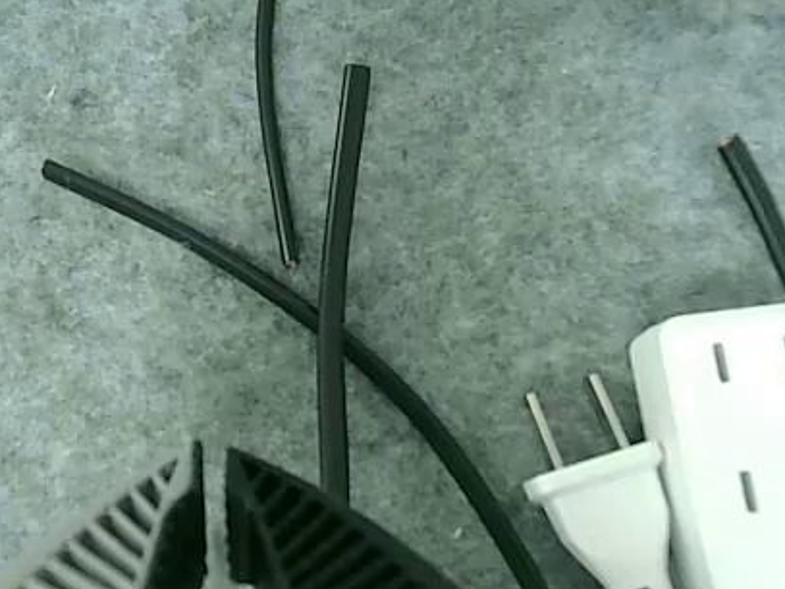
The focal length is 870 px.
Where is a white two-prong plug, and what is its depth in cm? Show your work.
Position in the image: (606, 506)
Endpoints: (574, 555), (664, 496)
Size in pixels = sqrt((664 - 574)^2 + (555 - 496)^2) = 108 px
Real size ≈ 1.8 cm
Distance = focal length * real size / size in pixels = 870 * 1.8 / 108 = 14.5 cm
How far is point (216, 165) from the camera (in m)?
0.166
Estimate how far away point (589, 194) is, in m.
0.162
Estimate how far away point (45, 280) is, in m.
0.165
